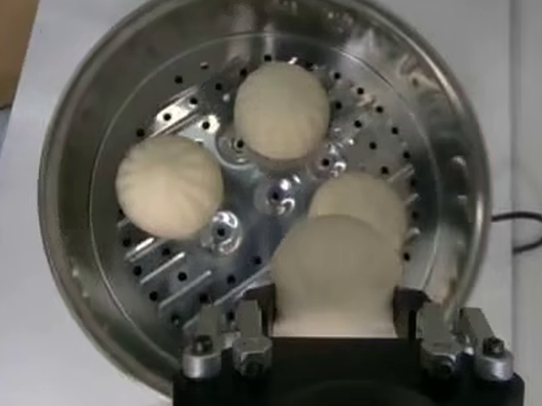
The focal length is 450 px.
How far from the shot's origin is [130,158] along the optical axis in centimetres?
33.2

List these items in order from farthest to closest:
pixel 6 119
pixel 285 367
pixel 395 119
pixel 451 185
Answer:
1. pixel 6 119
2. pixel 395 119
3. pixel 451 185
4. pixel 285 367

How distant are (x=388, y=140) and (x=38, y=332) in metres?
0.397

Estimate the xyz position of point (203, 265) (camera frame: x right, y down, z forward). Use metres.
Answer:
(-0.052, 0.049, 0.356)

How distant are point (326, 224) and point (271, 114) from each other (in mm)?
141

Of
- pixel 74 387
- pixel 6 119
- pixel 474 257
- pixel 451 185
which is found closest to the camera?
pixel 474 257

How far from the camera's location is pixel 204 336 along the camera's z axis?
0.159 meters

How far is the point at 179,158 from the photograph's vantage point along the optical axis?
32.9 cm

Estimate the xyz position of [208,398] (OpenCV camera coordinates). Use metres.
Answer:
(-0.019, 0.059, 0.138)

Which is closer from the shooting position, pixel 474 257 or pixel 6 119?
pixel 474 257

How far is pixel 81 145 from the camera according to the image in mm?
329

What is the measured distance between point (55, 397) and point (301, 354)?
1.320 feet

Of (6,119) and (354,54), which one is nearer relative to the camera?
(354,54)

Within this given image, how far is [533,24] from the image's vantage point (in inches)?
22.63

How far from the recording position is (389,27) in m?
0.328

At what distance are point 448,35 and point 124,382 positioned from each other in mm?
573

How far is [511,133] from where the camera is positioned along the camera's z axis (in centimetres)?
55.2

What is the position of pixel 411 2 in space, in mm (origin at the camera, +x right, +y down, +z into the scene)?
(190, -272, 580)

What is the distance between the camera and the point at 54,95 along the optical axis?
1.748 ft

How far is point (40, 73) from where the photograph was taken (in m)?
0.538

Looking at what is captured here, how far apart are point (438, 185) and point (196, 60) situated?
228 millimetres

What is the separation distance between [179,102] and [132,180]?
0.300 feet
